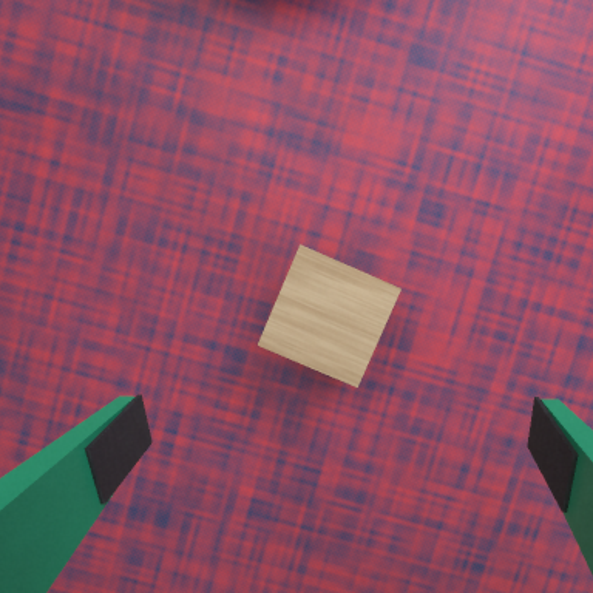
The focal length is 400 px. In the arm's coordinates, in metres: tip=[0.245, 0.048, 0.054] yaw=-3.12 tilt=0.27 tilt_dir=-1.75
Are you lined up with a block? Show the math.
Block: at (329, 315)
Going straight down, the gripper lands at: (341, 355)
Offset right in the image ≈ -0.006 m
Offset up in the image ≈ 0.018 m
Image right, in the arm's axes = (cos(yaw), sin(yaw)) = (cos(-3.12), sin(-3.12)) = (-1.000, -0.022)
Image up, in the arm's axes = (-sin(yaw), cos(yaw)) = (0.022, -1.000)
Move = offset right * image right + offset up * image up = -0.006 * (-1.000, -0.022) + 0.018 * (0.022, -1.000) = (0.006, -0.018) m
New position = tip + move = (0.245, 0.048) + (0.006, -0.018) = (0.251, 0.030) m
Distance to move = sqrt(0.006^2 + (-0.018)^2) = 0.019 m
Lined up (within 0.02 m)? 0.019 < 0.02, so yes
